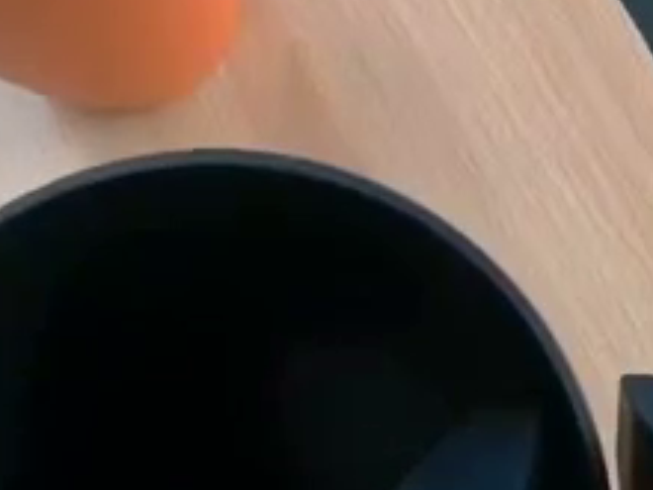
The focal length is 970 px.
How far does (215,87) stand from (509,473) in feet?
0.600

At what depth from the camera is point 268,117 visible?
243 millimetres

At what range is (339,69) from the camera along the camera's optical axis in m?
0.244

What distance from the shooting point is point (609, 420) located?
8.58 inches

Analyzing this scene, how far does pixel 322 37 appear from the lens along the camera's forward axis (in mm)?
246

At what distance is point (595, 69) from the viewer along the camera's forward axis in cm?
23.6

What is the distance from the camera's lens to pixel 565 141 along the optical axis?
23.4 centimetres

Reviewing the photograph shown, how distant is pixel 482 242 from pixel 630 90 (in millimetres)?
54

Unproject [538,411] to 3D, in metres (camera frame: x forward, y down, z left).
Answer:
(0.092, 0.016, -0.021)

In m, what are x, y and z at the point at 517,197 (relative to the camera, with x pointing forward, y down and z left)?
(0.232, -0.012, -0.047)

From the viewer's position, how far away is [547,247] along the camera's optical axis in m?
0.228

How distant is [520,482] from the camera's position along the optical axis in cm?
7.6

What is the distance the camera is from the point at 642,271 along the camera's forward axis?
22.4 centimetres

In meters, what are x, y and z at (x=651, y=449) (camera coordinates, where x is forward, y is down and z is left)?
(0.085, 0.019, -0.030)
